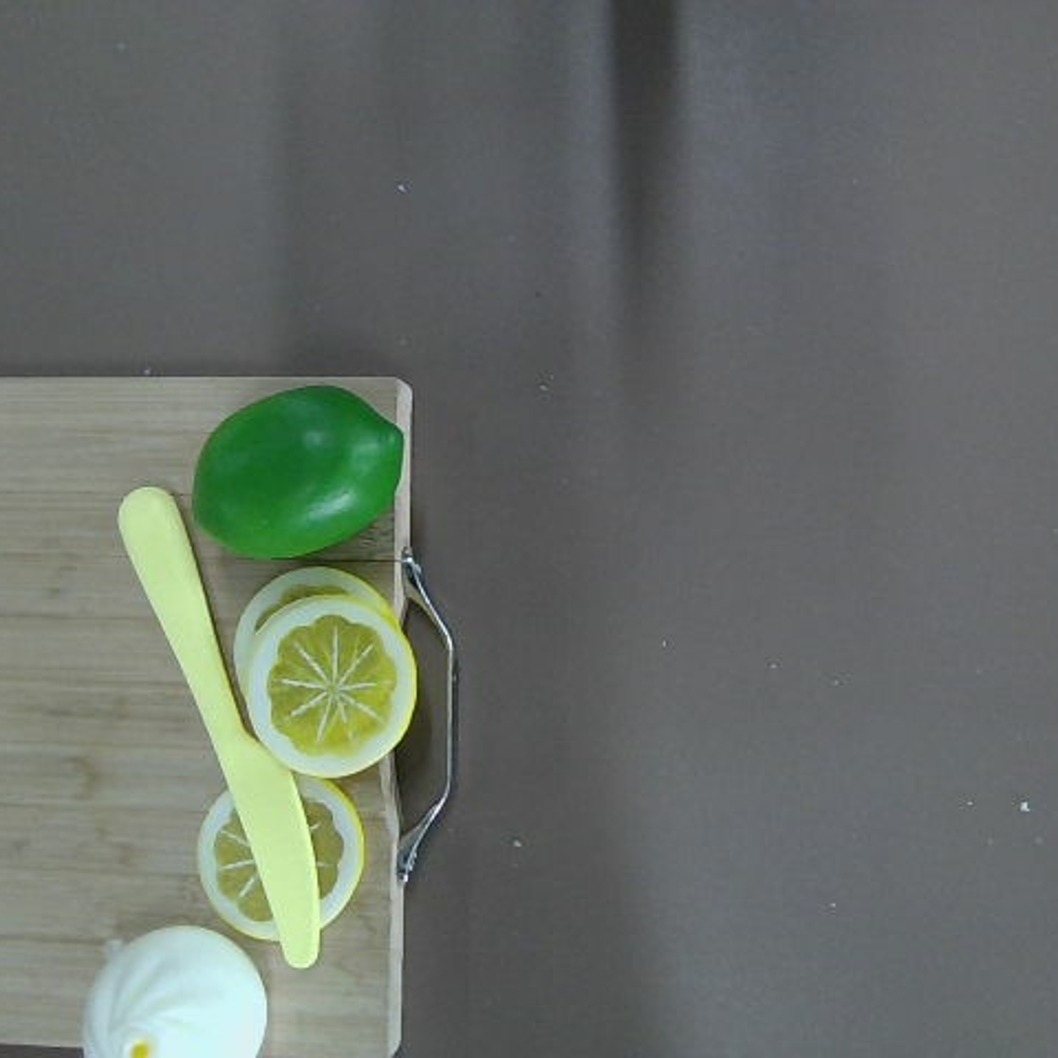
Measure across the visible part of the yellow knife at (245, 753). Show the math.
Physical span ≈ 16.8 cm
Opposite edges: (142, 487), (319, 943)
Span in the image = √((319 − 142)² + (943 − 487)²) = 489 px
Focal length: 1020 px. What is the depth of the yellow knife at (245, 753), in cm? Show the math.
Distance from the camera = focal length × physical span / span in the image = 1020 × 16.8 / 489 = 35.0 cm
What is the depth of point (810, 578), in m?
0.36
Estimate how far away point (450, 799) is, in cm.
36.6
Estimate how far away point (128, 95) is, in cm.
38.6
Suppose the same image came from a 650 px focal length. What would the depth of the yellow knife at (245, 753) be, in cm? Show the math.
Distance from the camera = focal length × physical span / span in the image = 650 × 16.8 / 489 = 22.3 cm
